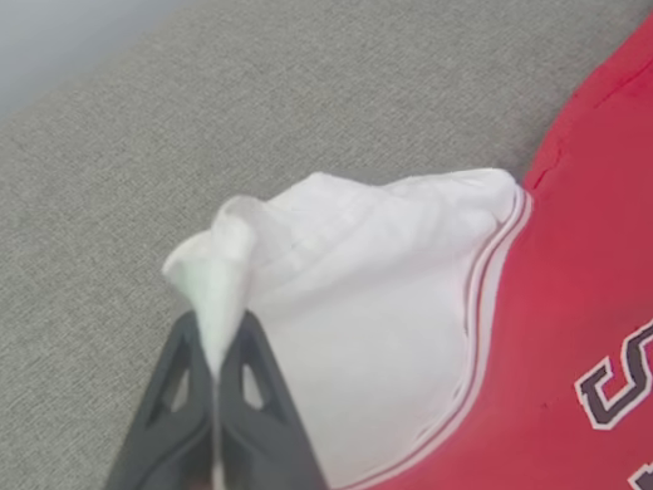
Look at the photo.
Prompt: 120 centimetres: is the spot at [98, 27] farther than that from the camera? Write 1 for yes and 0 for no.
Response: 0

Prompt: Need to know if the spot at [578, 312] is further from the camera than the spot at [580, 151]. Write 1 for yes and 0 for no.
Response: 0

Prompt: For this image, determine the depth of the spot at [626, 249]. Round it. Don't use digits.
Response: Thirty centimetres.

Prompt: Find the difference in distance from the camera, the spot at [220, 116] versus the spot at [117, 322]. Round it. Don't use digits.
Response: Seven centimetres.

